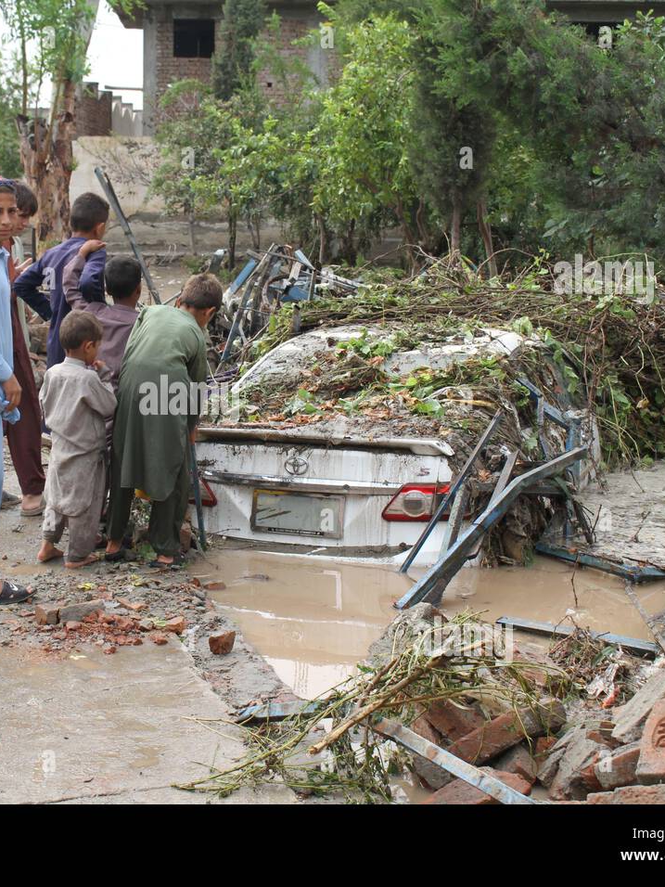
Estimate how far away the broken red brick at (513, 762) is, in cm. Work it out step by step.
Opposite edges: (494, 762), (536, 780)
Real size ≈ 14.8 cm
Apparent size = √((536 - 494)² + (780 - 762)²) = 46 px
Focal length ≈ 1080 px
Distance from the camera = focal length × real size / apparent size = 1080 × 14.8 / 46 = 347.5 cm
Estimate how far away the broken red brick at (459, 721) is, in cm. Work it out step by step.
Opposite edges: (425, 719), (485, 719)
Real size ≈ 20.2 cm
Apparent size = 485 - 425 = 60 px
Distance from the camera = focal length × real size / apparent size = 1080 × 20.2 / 60 = 363.6 cm
